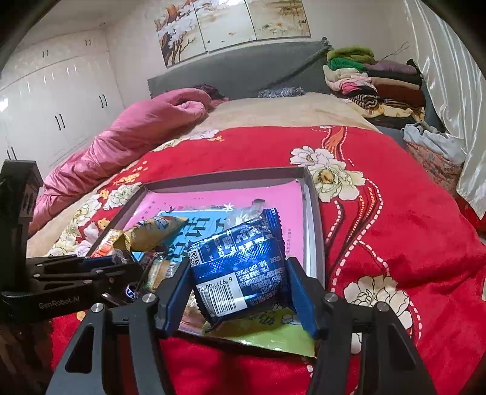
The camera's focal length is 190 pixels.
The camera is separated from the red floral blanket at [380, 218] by 16.1 cm.
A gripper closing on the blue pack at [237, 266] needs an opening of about 5.4 cm.
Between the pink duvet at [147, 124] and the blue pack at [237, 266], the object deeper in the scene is the pink duvet.
